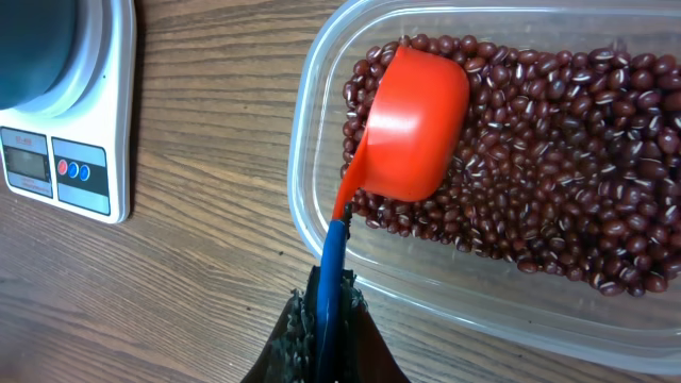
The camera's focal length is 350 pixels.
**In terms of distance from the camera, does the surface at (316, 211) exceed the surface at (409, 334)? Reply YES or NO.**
NO

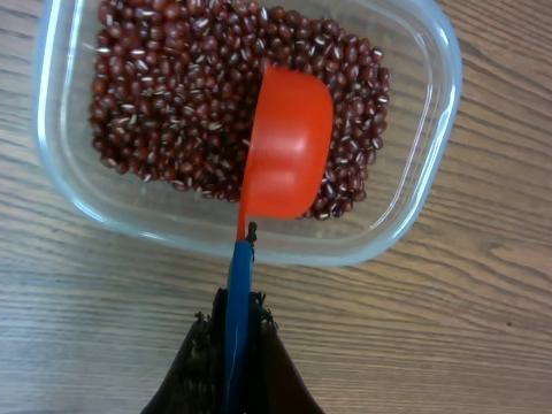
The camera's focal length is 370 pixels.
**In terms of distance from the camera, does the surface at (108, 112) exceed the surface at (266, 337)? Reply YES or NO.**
YES

